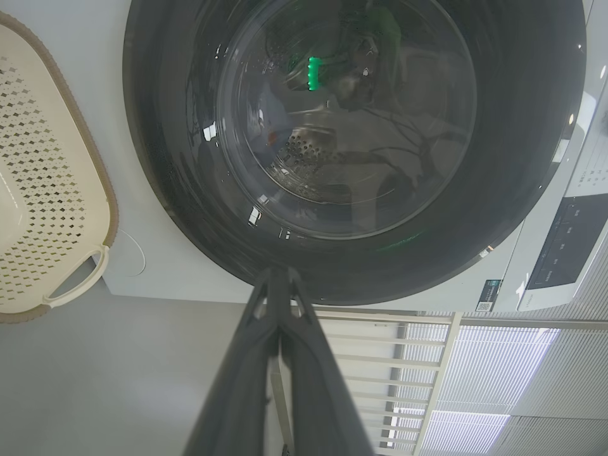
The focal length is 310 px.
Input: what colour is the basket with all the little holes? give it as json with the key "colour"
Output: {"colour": "cream"}
Input: What is the depth value of pixel (x=566, y=392)? [inches]
Output: About 30.8in.
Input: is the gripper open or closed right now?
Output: it looks closed
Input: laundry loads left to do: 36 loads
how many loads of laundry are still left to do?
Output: there are 36 loads left to do.
Input: What distance is there between the door at pixel (x=515, y=158) and pixel (x=18, y=230)? [inches]
Output: About 25.2in.
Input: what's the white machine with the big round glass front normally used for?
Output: it's normally used for washing clothes.
Input: What's the additional depth of pixel (x=542, y=396) compared with pixel (x=169, y=163)? [inches]
Output: About 17.6in.
Input: Say which is nearer to the lens: pixel (x=17, y=251) or the door at pixel (x=515, y=158).
Output: The door at pixel (x=515, y=158).
